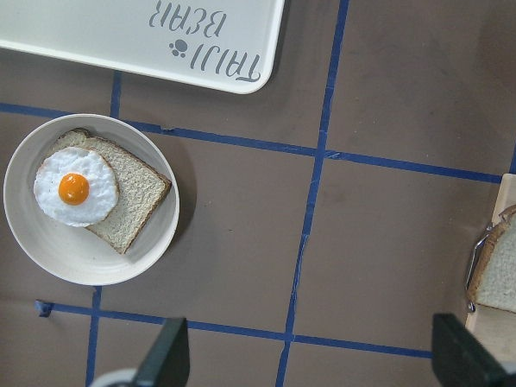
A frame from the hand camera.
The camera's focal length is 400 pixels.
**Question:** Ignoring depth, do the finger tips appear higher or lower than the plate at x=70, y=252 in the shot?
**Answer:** lower

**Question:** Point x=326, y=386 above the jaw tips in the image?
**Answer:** no

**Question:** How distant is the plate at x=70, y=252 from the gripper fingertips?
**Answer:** 41.9 cm

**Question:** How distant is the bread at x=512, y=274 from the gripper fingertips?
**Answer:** 42.6 cm

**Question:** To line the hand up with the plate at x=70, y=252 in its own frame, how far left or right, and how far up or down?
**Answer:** left: 26.4 cm, then down: 6.6 cm

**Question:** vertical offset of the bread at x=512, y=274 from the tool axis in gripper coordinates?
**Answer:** down: 9.2 cm

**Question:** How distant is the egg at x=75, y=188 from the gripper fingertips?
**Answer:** 37.3 cm

